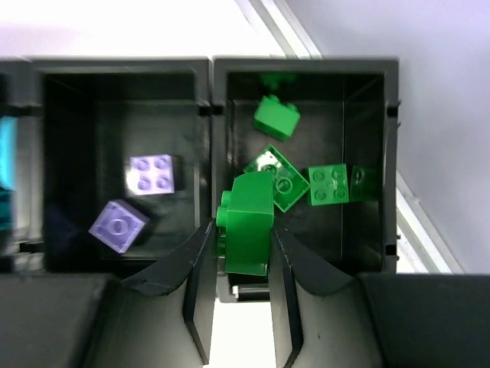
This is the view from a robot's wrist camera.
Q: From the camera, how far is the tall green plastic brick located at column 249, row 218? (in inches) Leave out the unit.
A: 5
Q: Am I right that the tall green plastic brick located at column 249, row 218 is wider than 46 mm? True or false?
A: False.
